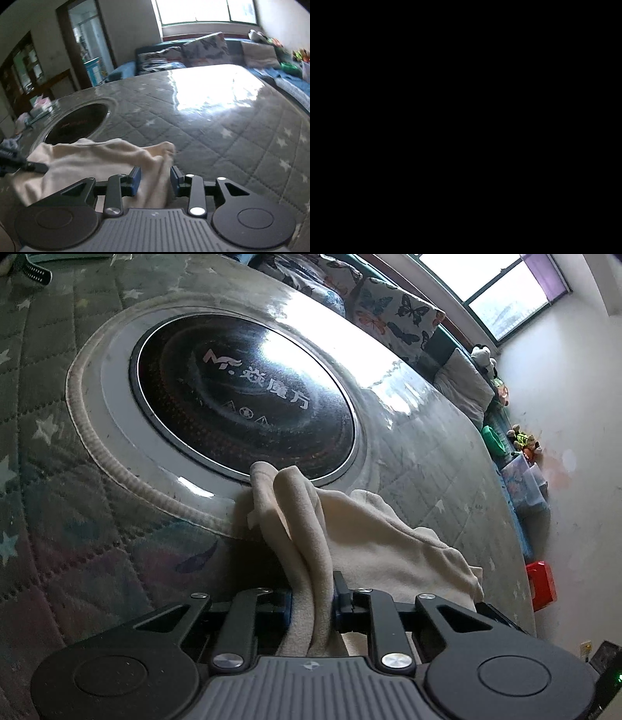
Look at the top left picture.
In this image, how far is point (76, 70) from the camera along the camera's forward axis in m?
2.055

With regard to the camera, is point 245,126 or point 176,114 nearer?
point 245,126

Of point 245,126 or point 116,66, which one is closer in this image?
point 245,126

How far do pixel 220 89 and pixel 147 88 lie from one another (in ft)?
0.700

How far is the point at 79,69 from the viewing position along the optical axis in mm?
2087

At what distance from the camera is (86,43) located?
304.9 centimetres

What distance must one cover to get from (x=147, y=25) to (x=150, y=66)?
68.3 centimetres

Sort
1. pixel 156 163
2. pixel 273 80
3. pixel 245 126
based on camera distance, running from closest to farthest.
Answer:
pixel 156 163
pixel 245 126
pixel 273 80

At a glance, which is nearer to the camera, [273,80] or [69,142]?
[69,142]

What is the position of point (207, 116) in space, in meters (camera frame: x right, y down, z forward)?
(0.094, -0.032, 0.243)

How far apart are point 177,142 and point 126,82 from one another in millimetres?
393

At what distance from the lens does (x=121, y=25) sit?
5.032 ft

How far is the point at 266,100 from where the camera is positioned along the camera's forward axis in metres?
0.248

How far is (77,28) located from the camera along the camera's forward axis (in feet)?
8.332

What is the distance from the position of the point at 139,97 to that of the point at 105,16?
202.9cm

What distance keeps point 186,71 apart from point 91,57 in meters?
4.026

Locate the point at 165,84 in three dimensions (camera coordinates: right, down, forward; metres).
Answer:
(0.029, -0.151, 0.411)

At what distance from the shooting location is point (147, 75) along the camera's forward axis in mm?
534

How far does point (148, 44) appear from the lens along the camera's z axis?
172.3 centimetres

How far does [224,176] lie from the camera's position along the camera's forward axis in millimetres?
147

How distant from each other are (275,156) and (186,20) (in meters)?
2.731

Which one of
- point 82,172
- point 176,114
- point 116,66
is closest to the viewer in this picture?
point 82,172

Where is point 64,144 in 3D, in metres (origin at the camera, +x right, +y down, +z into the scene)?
(-0.173, 0.018, 0.234)
